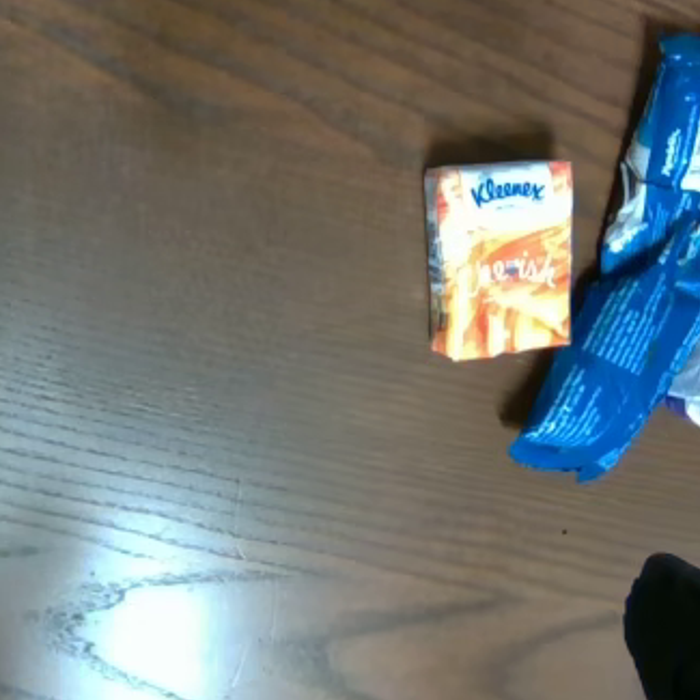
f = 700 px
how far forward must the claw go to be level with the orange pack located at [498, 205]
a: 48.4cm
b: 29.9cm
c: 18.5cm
c
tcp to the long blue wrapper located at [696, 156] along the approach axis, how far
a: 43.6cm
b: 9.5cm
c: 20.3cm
c
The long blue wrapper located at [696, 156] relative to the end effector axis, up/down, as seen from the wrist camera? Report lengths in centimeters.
up: 1.9cm
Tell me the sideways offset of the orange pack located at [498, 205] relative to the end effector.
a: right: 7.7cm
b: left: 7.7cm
a
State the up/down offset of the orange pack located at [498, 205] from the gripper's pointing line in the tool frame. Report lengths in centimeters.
up: 0.4cm
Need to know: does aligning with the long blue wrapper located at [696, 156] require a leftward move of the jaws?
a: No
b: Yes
a
